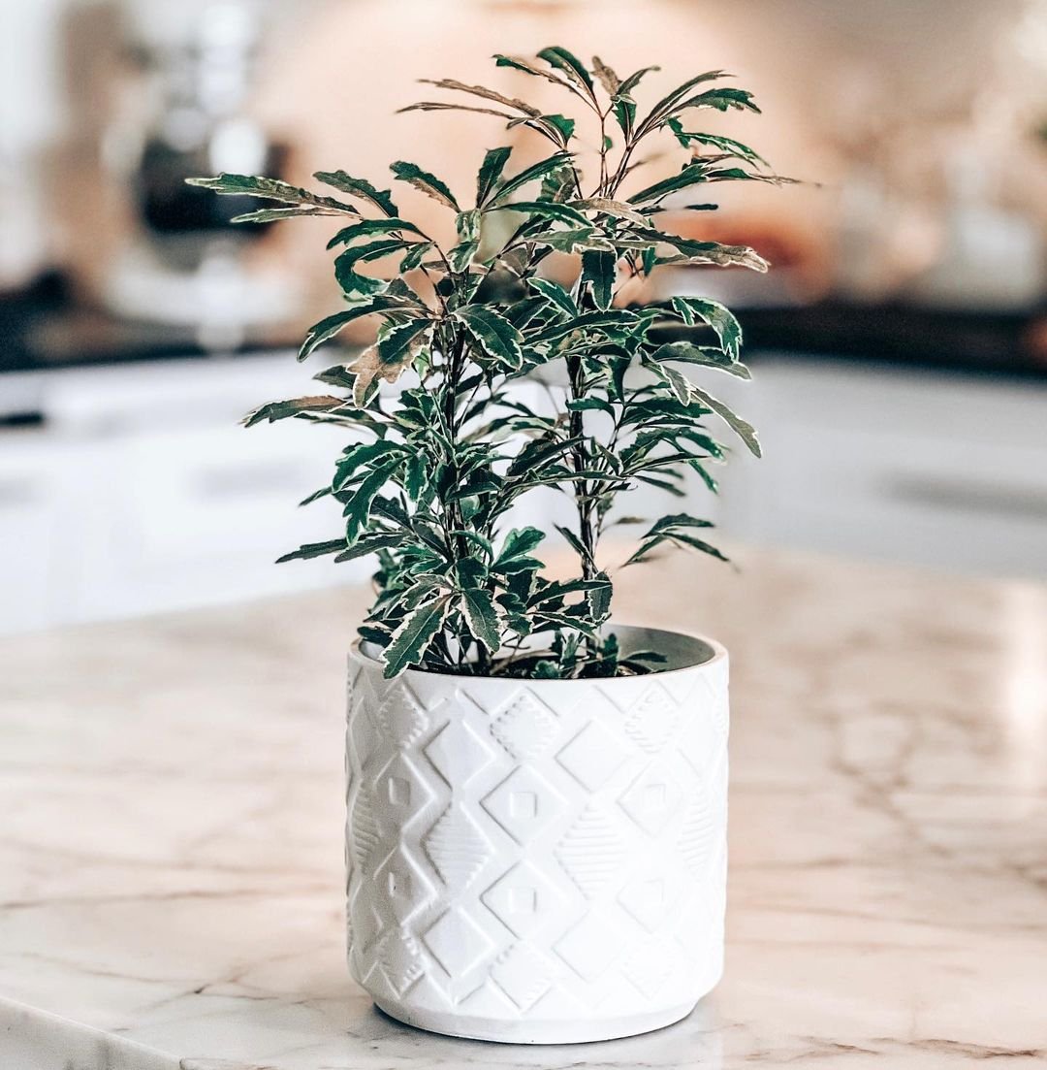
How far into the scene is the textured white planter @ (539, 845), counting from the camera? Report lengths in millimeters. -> 906
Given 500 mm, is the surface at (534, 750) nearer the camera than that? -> No
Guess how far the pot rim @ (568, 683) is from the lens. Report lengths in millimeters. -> 901
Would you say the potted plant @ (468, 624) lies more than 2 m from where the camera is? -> No
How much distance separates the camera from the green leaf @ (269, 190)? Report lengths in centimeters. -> 88.6
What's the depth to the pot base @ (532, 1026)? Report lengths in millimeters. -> 917
